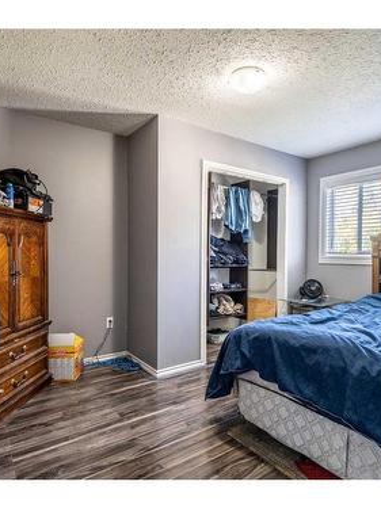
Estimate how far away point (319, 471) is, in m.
1.58
